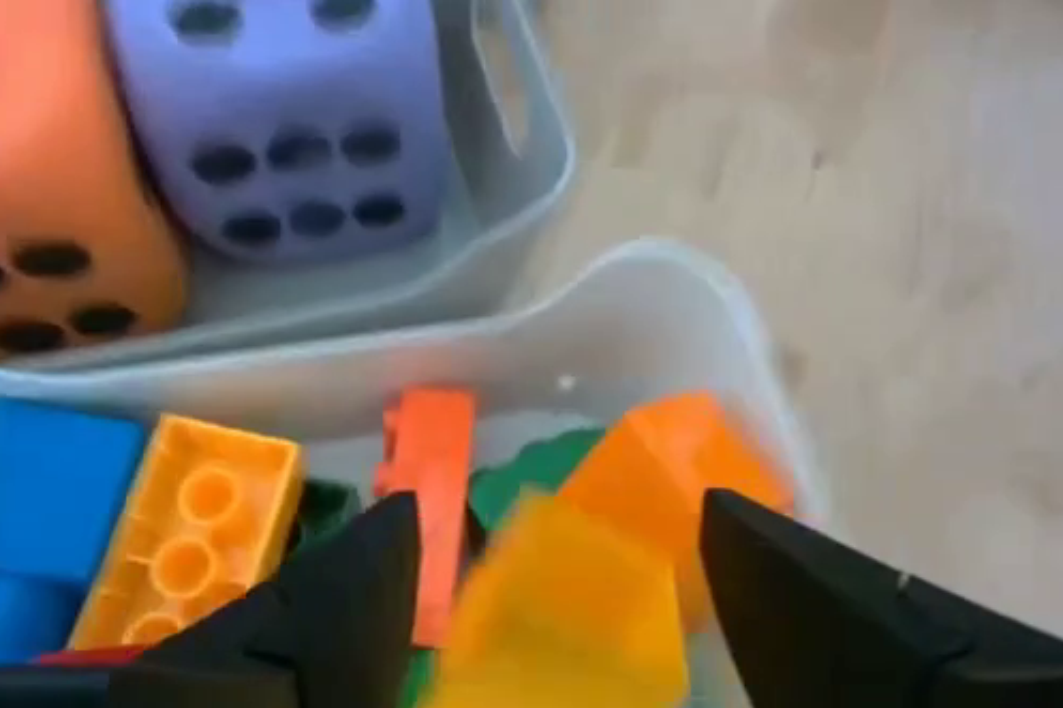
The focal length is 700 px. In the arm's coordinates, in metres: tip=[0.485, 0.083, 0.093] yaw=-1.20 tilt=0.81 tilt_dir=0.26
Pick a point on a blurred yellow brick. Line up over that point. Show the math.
Blurred yellow brick: pixel (555, 642)
Going straight down, the gripper lands at: (533, 544)
Offset right in the picture ≈ 0.004 m
Offset up in the picture ≈ -0.017 m
Picture right, in the arm's axes = (cos(yaw), sin(yaw)) = (cos(-1.20), sin(-1.20)) = (0.362, -0.932)
Picture up, in the arm's axes = (-sin(yaw), cos(yaw)) = (0.932, 0.362)
Move = offset right × picture right + offset up × picture up = 0.004 × (0.362, -0.932) + (-0.017) × (0.932, 0.362) = (-0.014, -0.010) m
Goal = tip + move = (0.485, 0.083) + (-0.014, -0.010) = (0.471, 0.073) m
Length of the move = √((-0.014)² + (-0.010)²) = 0.017 m
Lined up already (within 0.02 m)? 0.017 < 0.02, so yes
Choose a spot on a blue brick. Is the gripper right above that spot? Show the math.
Blue brick: pixel (26, 514)
Going straight down, the gripper lands at: (533, 544)
Offset right in the picture ≈ -0.100 m
Offset up in the picture ≈ 0.008 m
Picture right, in the arm's axes = (cos(yaw), sin(yaw)) = (cos(-1.20), sin(-1.20)) = (0.362, -0.932)
Picture up, in the arm's axes = (-sin(yaw), cos(yaw)) = (0.932, 0.362)
Move = offset right × picture right + offset up × picture up = -0.100 × (0.362, -0.932) + 0.008 × (0.932, 0.362) = (-0.029, 0.096) m
Goal = tip + move = (0.485, 0.083) + (-0.029, 0.096) = (0.456, 0.179) m
Length of the move = √((-0.029)² + 0.096²) = 0.100 m
Lined up (within 0.02 m)? 0.100 ≥ 0.02, so no
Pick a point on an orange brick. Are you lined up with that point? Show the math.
Orange brick: pixel (193, 529)
Going straight down, the gripper lands at: (533, 544)
Offset right in the picture ≈ -0.070 m
Offset up in the picture ≈ 0.009 m
Picture right, in the arm's axes = (cos(yaw), sin(yaw)) = (cos(-1.20), sin(-1.20)) = (0.362, -0.932)
Picture up, in the arm's axes = (-sin(yaw), cos(yaw)) = (0.932, 0.362)
Move = offset right × picture right + offset up × picture up = -0.070 × (0.362, -0.932) + 0.009 × (0.932, 0.362) = (-0.017, 0.068) m
Goal = tip + move = (0.485, 0.083) + (-0.017, 0.068) = (0.468, 0.151) m
Length of the move = √((-0.017)² + 0.068²) = 0.070 m
Lined up (within 0.02 m)? 0.070 ≥ 0.02, so no
